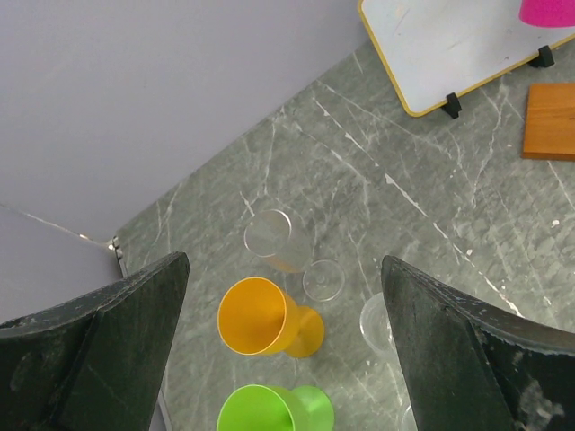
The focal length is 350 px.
1. Not the pixel distance, the real one: how far is the spot at [240, 202] from the spot at [384, 204]?
A. 57.8 cm B. 26.4 cm
B. 26.4 cm
2. Not the pixel distance, the real one: how far is the spot at [482, 113] from the spot at [517, 82]?
A. 7.4 cm B. 15.8 cm
A. 7.4 cm
3. Not the pixel distance, the real one: how far is the spot at [393, 303] from the spot at [511, 57]?
A. 58.2 cm B. 111.4 cm
A. 58.2 cm
4. What's the depth of the spot at [240, 202] in this frame?
A. 66.1 cm B. 41.7 cm
A. 66.1 cm
5. Give the depth of the spot at [511, 57] relative to the camera.
A. 112.9 cm B. 53.8 cm C. 12.2 cm D. 25.6 cm
B. 53.8 cm
